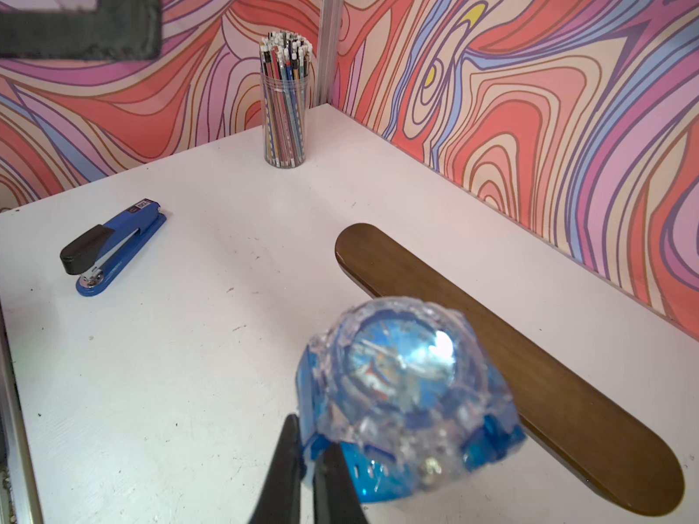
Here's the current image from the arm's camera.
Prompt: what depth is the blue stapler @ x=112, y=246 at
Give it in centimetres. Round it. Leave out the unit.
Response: 35

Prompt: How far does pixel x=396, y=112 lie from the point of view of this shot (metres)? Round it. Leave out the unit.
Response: 0.68

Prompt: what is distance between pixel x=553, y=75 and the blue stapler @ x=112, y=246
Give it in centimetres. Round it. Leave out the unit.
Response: 68

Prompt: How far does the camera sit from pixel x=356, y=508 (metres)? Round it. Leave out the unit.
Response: 0.06

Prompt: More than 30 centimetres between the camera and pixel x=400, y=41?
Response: yes

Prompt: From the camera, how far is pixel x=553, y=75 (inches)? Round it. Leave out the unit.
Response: 19

